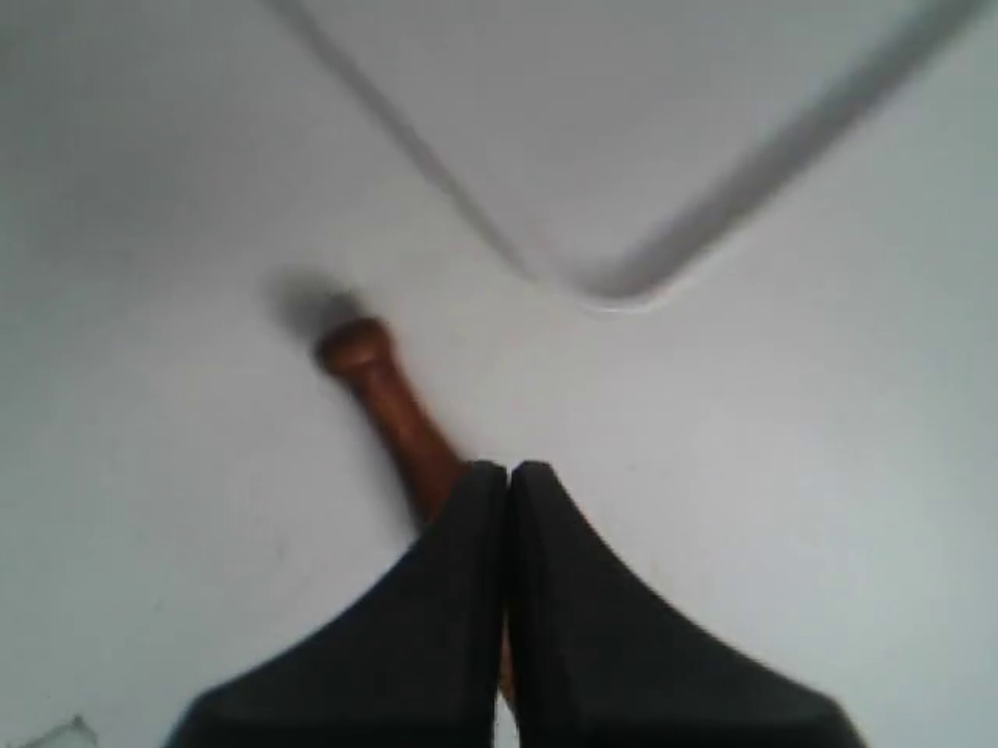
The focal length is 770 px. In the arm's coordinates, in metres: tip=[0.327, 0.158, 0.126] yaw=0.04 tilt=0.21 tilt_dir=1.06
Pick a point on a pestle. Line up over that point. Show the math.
Pestle: pixel (387, 402)
Spot straight below the gripper: (451, 374)
Gap right in the picture ≈ -0.020 m
Gap up in the picture ≈ -0.007 m
Picture right, in the arm's axes = (cos(yaw), sin(yaw)) = (cos(0.04), sin(0.04)) = (0.999, 0.040)
Picture up, in the arm's axes = (-sin(yaw), cos(yaw)) = (-0.040, 0.999)
Move = gap right * picture right + gap up * picture up = -0.020 * (0.999, 0.040) + (-0.007) * (-0.040, 0.999) = (-0.020, -0.008) m
Goal = tip + move = (0.327, 0.158) + (-0.020, -0.008) = (0.307, 0.150) m
Length of the move = sqrt((-0.020)^2 + (-0.008)^2) = 0.022 m
Lined up before the move (within 0.02 m)? 0.022 >= 0.02, so no
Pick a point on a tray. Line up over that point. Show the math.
Tray: pixel (624, 287)
Spot straight below the gripper: (451, 374)
Gap right in the picture ≈ 0.056 m
Gap up in the picture ≈ 0.029 m
Picture right, in the arm's axes = (cos(yaw), sin(yaw)) = (cos(0.04), sin(0.04)) = (0.999, 0.040)
Picture up, in the arm's axes = (-sin(yaw), cos(yaw)) = (-0.040, 0.999)
Move = gap right * picture right + gap up * picture up = 0.056 * (0.999, 0.040) + 0.029 * (-0.040, 0.999) = (0.055, 0.031) m
Goal = tip + move = (0.327, 0.158) + (0.055, 0.031) = (0.382, 0.189) m
Length of the move = sqrt(0.055^2 + 0.031^2) = 0.063 m
Lined up before the move (within 0.02 m)? 0.063 >= 0.02, so no
